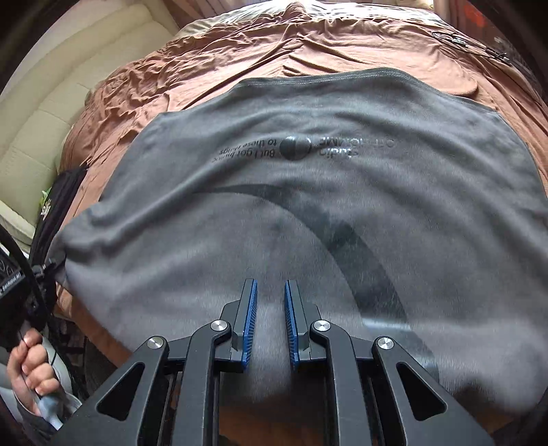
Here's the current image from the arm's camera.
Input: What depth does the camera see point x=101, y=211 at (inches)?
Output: 9.0
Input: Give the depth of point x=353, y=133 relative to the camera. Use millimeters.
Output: 164
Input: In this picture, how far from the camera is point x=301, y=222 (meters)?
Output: 0.148
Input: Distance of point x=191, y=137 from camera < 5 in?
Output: no
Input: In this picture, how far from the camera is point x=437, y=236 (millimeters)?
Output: 110
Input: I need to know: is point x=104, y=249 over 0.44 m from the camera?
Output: no
